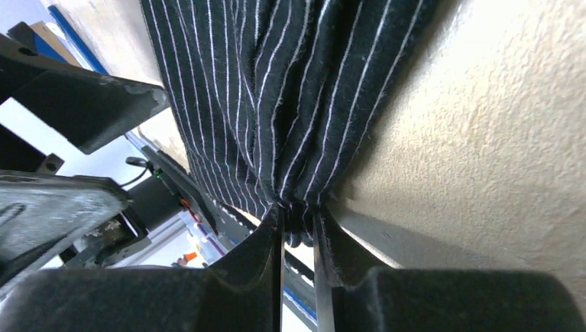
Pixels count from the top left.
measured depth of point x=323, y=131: 9.7 cm.
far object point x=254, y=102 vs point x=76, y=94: Point x=76, y=94.
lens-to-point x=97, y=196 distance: 13.1 cm.
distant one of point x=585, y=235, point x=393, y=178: Point x=393, y=178.
